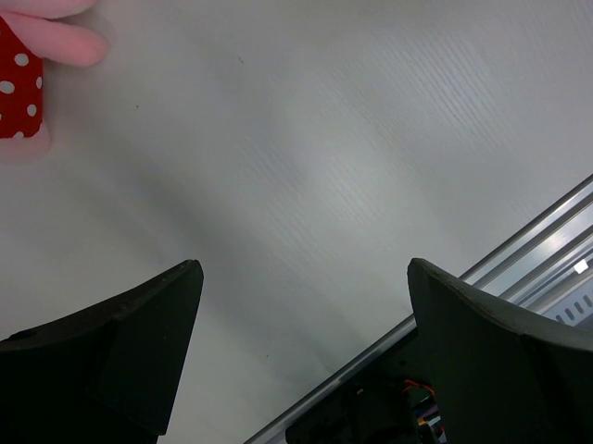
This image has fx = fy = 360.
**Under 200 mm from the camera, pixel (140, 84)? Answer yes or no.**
no

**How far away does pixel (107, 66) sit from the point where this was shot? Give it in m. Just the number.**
0.261

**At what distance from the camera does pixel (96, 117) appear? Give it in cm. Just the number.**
27.0

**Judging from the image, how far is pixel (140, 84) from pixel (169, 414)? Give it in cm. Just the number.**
23.6

